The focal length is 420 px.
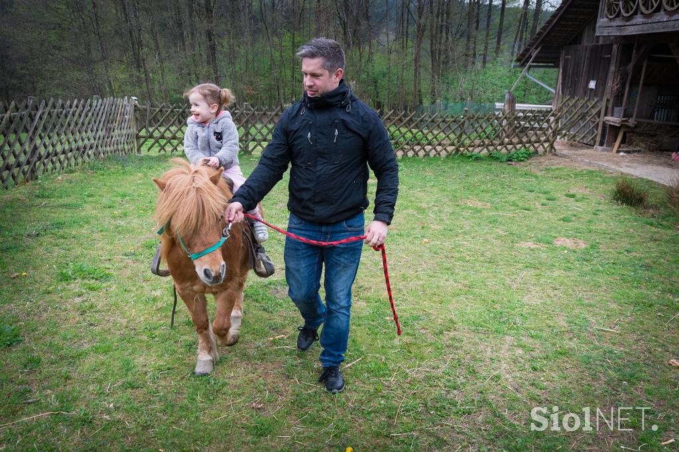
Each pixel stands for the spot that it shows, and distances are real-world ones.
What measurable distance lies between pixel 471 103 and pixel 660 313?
16.9 metres

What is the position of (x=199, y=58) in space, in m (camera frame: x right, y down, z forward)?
(-7.12, -8.54, 21.31)

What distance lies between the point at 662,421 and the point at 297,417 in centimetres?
219

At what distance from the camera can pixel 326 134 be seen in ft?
7.86

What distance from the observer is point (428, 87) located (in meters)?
23.4

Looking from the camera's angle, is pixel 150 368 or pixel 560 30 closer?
pixel 150 368

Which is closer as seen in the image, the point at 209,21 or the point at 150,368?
the point at 150,368

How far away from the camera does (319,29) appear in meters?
12.9

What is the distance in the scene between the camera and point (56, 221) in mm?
5832

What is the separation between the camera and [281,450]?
232 cm

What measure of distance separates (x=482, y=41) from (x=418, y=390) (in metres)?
29.5

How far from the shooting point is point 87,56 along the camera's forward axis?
63.8 feet

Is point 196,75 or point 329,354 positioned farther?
point 196,75

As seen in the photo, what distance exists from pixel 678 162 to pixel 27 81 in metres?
23.7

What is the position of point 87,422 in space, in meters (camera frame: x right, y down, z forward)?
(-1.48, 1.16, 2.46)

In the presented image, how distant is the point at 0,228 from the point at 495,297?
611 centimetres

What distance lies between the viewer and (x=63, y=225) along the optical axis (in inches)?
224

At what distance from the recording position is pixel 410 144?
11.7m

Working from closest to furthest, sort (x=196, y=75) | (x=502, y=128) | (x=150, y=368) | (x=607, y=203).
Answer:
(x=150, y=368)
(x=607, y=203)
(x=502, y=128)
(x=196, y=75)

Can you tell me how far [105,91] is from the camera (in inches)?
786

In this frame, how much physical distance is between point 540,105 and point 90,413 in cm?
2313

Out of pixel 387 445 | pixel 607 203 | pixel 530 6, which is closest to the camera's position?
pixel 387 445

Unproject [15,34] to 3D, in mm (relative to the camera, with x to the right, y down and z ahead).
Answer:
(-13365, -7893, 17250)
